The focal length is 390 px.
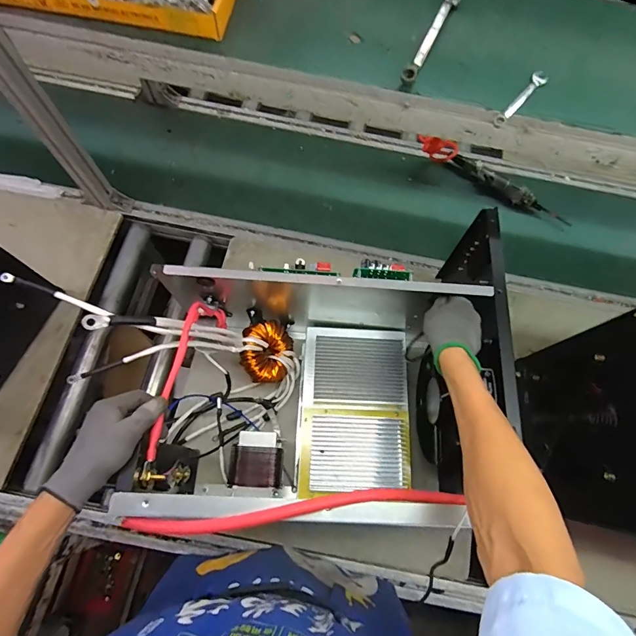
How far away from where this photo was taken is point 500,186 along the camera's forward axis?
0.937 m

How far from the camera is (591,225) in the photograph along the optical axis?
0.955m

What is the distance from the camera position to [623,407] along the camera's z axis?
1.651 ft

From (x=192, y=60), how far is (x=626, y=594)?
120.6 centimetres

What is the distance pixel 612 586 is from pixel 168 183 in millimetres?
1287

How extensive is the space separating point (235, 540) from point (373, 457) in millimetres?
293

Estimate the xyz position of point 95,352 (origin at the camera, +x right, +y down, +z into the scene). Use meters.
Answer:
(-0.464, 0.074, 0.832)

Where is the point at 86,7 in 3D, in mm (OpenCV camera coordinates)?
(-314, -424, 550)

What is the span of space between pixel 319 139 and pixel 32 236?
28.55 inches

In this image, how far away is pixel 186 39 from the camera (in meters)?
0.570

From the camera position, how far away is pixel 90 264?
0.876 meters

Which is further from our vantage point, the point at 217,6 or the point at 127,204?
the point at 127,204

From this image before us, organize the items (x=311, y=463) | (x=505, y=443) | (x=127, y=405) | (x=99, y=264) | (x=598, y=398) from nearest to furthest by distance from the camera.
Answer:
(x=505, y=443), (x=127, y=405), (x=598, y=398), (x=311, y=463), (x=99, y=264)

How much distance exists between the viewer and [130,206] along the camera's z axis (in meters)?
0.927

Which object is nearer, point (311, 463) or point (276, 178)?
point (311, 463)

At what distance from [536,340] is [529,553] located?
617 mm

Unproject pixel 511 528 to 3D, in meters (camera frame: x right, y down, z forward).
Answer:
(0.166, 0.181, 0.323)

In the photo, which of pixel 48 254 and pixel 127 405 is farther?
pixel 48 254

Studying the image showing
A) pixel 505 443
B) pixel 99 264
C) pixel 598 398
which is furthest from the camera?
pixel 99 264

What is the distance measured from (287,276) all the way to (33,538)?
40.5 centimetres

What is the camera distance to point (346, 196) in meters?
0.959

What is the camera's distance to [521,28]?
605 millimetres

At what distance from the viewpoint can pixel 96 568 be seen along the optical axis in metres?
0.966
